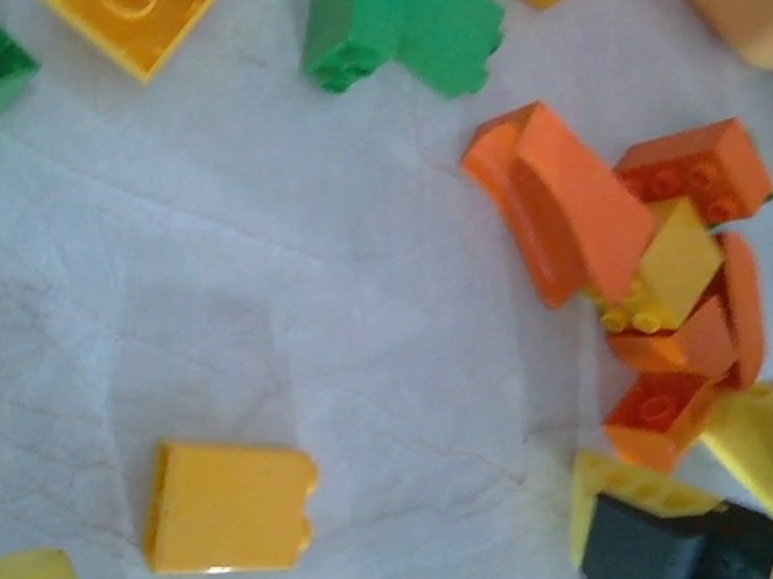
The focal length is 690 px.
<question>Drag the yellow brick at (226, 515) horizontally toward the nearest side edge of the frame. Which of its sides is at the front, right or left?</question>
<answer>Left</answer>
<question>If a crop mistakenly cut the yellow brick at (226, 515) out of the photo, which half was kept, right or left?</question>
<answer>Right</answer>
